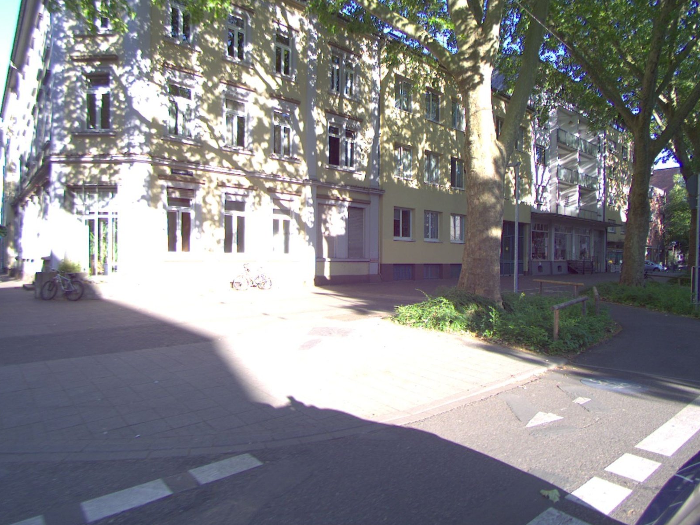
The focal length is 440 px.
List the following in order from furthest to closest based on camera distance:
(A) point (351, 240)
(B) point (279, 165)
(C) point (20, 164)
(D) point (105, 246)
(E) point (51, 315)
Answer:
(C) point (20, 164) → (A) point (351, 240) → (B) point (279, 165) → (D) point (105, 246) → (E) point (51, 315)

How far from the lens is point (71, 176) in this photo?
15273 millimetres

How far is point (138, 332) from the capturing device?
828 cm

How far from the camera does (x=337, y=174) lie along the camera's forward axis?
2121cm

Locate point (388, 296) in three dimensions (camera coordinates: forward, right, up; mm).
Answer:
(15998, 1417, -1181)

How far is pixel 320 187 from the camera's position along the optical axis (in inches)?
808

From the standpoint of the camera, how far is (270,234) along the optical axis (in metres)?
18.8

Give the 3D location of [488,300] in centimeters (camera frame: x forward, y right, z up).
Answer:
(1010, 317, -84)

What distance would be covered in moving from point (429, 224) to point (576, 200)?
20.4 m

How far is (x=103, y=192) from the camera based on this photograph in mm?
15491

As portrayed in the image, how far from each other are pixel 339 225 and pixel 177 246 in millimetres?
7957

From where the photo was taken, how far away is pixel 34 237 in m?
20.0

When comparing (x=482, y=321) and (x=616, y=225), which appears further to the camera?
(x=616, y=225)

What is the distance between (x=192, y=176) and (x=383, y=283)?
32.9ft

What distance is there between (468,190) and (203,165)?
34.3 feet

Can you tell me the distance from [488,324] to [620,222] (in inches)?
1615

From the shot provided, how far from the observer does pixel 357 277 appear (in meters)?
22.0

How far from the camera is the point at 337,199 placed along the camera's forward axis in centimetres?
2121

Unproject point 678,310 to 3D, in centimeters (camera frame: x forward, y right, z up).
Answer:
(1214, 892, -125)

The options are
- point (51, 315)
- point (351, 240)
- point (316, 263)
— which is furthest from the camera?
point (351, 240)

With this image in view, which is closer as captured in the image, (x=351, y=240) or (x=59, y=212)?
(x=59, y=212)

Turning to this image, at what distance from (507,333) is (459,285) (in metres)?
2.44
